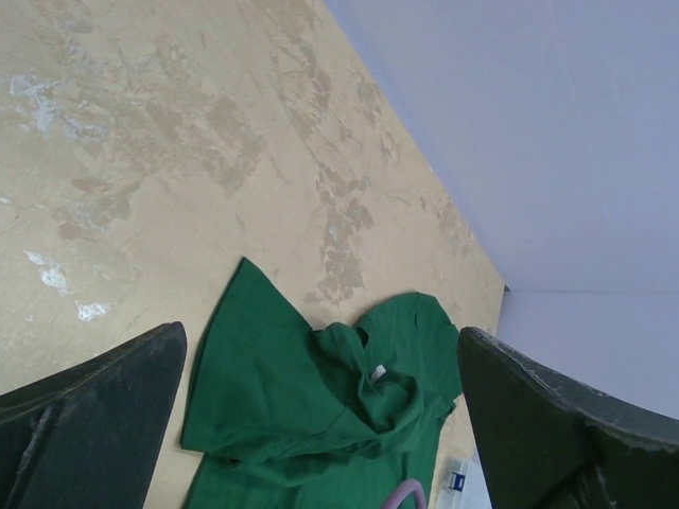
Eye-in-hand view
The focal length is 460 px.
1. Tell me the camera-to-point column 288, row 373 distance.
~44.6 cm
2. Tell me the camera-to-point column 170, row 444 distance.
~39.7 cm
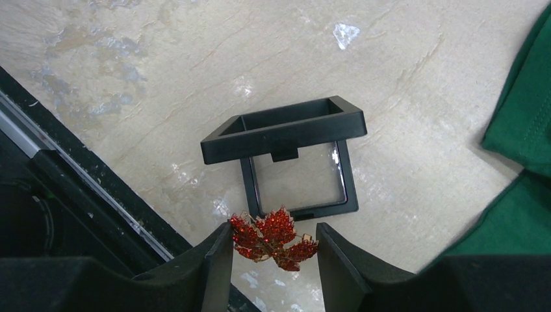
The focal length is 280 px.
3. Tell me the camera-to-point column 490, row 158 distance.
~18.0 cm
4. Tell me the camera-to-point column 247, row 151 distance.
~11.6 cm
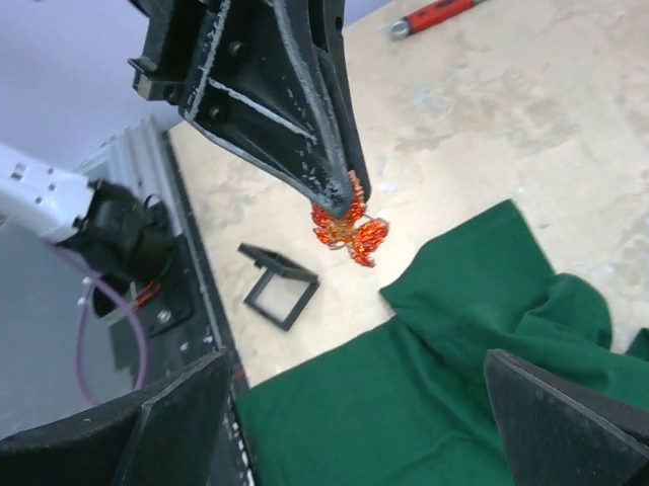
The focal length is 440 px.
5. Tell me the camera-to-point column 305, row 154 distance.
~19.4 cm
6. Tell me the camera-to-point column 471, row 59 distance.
~60.6 cm
